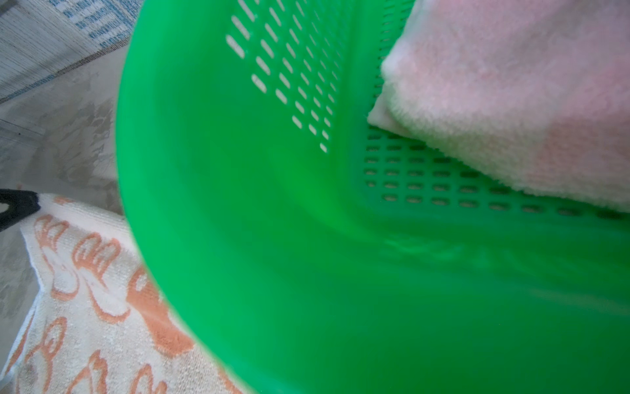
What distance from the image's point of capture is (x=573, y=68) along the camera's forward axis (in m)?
0.075

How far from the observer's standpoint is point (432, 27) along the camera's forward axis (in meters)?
0.090

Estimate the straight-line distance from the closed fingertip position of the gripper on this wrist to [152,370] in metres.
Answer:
0.113

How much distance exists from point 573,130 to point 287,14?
117mm

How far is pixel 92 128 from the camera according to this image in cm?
25.4

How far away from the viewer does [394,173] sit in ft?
0.393

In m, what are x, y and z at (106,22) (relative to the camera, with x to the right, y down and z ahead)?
(-0.272, -0.213, 0.293)

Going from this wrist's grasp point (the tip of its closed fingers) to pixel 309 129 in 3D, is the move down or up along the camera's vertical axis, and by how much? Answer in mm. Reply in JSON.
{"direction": "up", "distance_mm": 80}

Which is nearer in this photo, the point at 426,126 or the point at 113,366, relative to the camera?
the point at 426,126

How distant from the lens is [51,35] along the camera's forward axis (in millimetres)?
311

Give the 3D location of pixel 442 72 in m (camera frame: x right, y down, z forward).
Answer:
(0.047, -0.041, 0.080)

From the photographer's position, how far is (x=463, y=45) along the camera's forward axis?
87 mm

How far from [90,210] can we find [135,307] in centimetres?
9.0

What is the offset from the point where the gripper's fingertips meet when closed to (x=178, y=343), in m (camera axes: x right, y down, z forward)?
(-0.078, 0.033, 0.037)

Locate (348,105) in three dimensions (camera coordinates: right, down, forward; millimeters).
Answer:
(23, -50, 135)

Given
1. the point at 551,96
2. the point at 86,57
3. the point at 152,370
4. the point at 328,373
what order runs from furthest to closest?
the point at 86,57
the point at 152,370
the point at 551,96
the point at 328,373

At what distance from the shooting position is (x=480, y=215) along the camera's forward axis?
102 millimetres

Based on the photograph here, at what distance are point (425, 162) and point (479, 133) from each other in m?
0.034

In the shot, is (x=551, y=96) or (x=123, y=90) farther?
(x=551, y=96)

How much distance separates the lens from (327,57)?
122 millimetres

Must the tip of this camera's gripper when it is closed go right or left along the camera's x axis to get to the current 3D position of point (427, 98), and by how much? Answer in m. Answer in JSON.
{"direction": "right", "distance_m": 0.043}

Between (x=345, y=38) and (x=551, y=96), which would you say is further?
(x=345, y=38)

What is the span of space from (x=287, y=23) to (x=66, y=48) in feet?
1.453

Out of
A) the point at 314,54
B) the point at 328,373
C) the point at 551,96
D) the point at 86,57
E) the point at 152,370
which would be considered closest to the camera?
the point at 328,373

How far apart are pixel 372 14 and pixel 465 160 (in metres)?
0.117

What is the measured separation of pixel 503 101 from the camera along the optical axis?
0.251 feet

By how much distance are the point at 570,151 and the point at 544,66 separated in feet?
0.101
